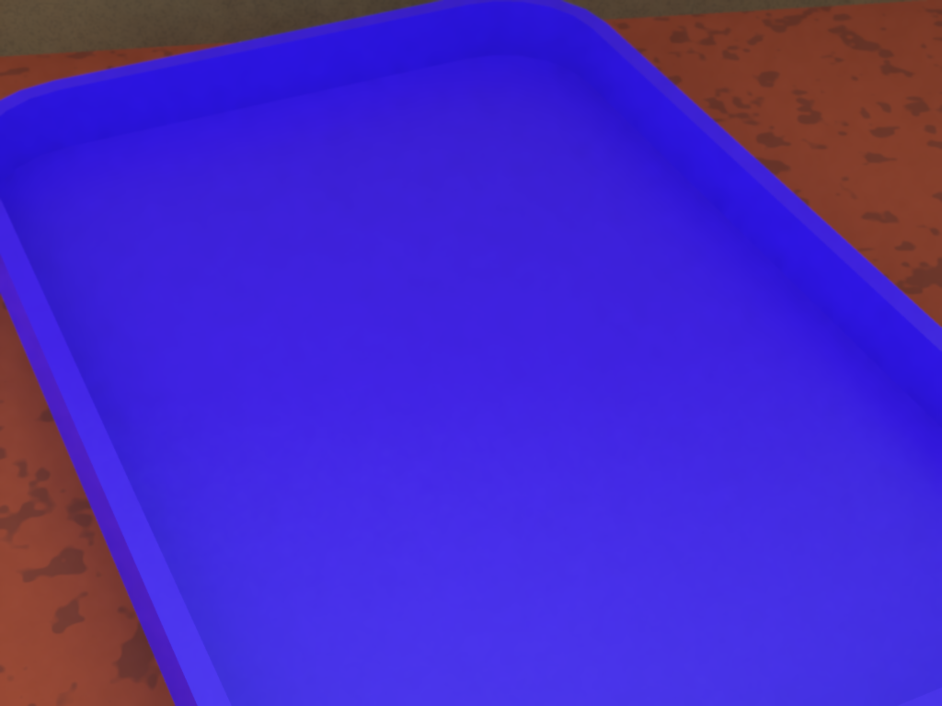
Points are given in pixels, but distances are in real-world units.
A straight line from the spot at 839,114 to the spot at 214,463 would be 17.9 centimeters long.
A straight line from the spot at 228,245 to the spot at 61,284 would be 3.4 centimeters long.
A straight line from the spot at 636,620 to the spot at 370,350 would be 7.9 centimeters long.
